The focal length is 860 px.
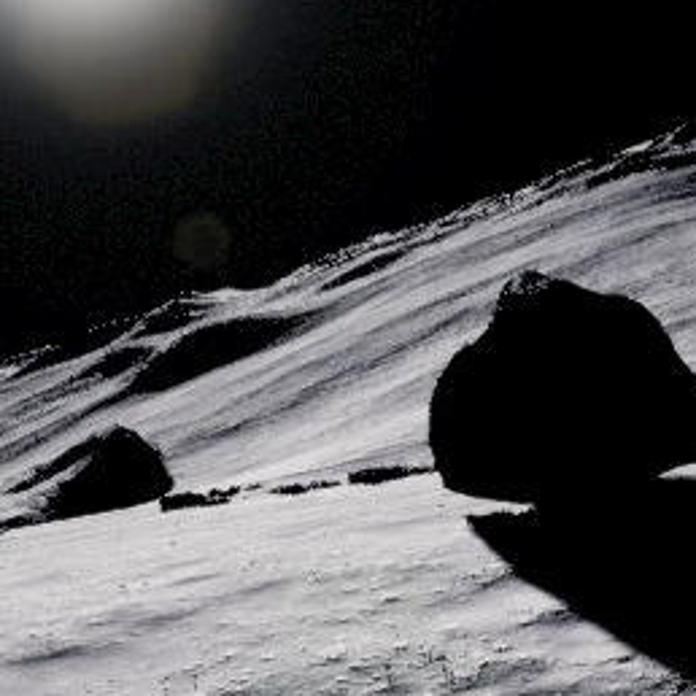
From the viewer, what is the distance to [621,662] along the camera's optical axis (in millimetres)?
4813

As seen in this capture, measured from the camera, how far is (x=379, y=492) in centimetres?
1360

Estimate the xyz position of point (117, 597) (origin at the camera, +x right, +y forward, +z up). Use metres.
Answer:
(-2.30, 8.25, -2.46)

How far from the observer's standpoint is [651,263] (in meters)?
68.7

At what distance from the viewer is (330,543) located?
9.10 metres

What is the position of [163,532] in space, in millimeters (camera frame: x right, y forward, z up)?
(-2912, 13050, -2873)

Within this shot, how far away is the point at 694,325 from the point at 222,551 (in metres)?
36.8

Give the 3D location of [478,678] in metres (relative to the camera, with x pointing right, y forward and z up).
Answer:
(0.68, 4.90, -1.82)

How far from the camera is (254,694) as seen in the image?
5.19 metres

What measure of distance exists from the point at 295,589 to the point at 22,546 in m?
10.4

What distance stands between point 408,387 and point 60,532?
136 ft

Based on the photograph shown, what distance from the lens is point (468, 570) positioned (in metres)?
7.02

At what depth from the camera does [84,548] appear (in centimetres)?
1279

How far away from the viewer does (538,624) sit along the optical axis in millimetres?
5570

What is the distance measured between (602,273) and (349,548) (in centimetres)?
6774

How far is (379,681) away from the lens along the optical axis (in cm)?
509

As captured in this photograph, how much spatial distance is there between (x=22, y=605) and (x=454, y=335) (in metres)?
65.1

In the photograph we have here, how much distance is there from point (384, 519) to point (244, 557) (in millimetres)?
1831
